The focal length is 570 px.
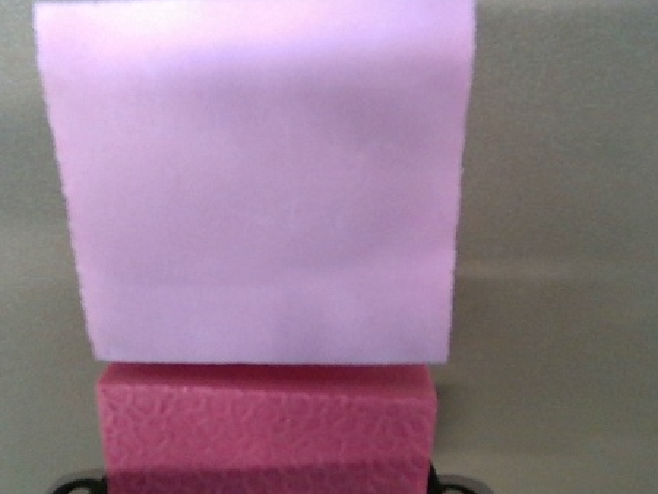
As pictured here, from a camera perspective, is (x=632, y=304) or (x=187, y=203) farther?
(x=632, y=304)

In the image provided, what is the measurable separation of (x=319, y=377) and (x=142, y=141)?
4.9 cm

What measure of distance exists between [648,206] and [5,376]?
18.9cm

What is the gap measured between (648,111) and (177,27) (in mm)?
113

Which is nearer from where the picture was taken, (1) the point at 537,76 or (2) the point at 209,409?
(2) the point at 209,409

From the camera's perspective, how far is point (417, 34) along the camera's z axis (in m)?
0.073

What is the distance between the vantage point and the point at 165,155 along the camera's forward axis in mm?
80

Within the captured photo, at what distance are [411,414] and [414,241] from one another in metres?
0.032

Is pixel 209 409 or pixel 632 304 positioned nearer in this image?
pixel 209 409

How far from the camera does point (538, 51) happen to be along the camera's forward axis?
13.0cm

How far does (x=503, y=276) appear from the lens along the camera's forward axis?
152 millimetres

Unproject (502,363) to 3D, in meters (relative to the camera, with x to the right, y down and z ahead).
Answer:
(0.049, 0.033, 0.163)

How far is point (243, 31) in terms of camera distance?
0.073 m

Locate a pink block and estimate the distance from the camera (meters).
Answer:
(262,180), 0.081 meters

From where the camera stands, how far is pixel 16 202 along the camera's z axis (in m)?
0.149

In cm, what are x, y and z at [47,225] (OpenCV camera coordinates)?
(-7.6, -0.6, 15.1)

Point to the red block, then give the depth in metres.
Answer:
(269, 458), 0.099 metres

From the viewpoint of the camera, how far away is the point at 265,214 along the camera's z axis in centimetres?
8.3

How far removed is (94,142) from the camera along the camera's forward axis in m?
0.079
